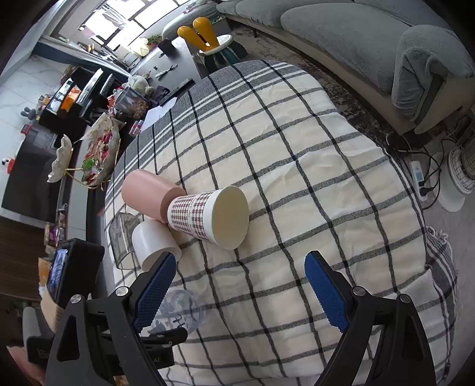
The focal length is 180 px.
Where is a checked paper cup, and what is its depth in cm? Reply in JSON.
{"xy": [216, 217], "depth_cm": 18.6}
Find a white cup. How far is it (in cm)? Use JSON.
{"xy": [152, 239], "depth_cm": 22.9}
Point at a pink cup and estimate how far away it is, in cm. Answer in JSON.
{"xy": [147, 192], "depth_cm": 24.9}
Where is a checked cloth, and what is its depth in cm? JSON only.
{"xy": [259, 126], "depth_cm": 26.3}
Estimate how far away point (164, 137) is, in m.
0.359
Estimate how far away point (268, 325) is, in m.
0.191
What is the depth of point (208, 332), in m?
0.219
